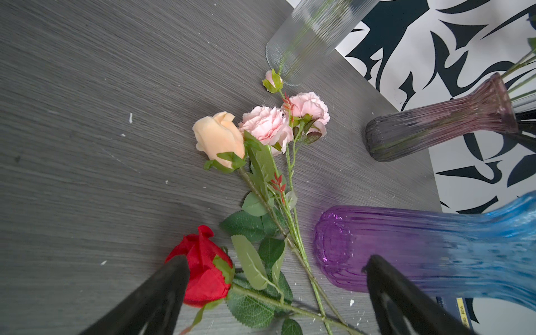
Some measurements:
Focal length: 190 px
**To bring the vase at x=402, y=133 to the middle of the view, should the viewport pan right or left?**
Right

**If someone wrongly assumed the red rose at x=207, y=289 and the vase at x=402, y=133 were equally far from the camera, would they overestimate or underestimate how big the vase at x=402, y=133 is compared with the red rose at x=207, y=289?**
Underestimate

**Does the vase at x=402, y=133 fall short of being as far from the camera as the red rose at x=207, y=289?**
No

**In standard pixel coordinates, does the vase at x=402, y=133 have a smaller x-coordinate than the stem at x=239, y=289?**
No

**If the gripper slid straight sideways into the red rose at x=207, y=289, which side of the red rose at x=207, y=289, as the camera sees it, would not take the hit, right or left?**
Left

